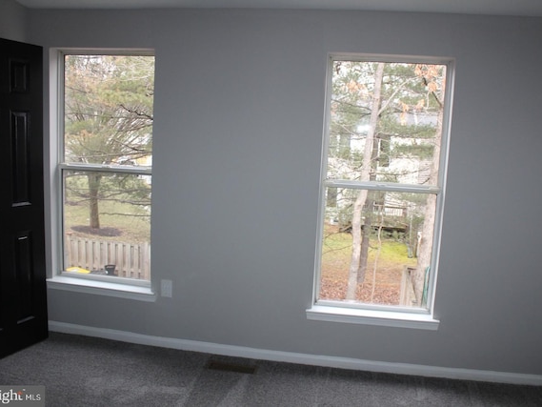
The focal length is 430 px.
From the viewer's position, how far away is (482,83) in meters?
2.52

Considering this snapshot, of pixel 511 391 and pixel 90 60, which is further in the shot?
pixel 90 60

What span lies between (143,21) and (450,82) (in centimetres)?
200

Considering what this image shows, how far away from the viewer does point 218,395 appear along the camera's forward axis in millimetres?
2514

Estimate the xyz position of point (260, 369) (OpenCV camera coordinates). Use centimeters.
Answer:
(-7, 108, 281)

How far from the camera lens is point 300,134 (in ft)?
8.96

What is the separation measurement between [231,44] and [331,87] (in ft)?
2.25

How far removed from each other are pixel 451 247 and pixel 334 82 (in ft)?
4.18

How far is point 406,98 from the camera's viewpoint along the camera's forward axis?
2.70 metres

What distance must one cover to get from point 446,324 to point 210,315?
1.56 meters

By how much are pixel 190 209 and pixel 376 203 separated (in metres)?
1.24

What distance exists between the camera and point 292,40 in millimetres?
2665

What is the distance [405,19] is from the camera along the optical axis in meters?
2.54

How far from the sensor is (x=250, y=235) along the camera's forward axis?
287cm

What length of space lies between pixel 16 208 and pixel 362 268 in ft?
7.61

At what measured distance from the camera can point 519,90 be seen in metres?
2.50

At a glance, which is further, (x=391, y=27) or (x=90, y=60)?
(x=90, y=60)

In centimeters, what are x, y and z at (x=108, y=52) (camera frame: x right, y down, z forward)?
(-113, -104, 301)

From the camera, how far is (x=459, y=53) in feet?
8.27

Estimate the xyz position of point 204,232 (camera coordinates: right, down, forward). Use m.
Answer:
(-0.45, 0.19, 2.93)
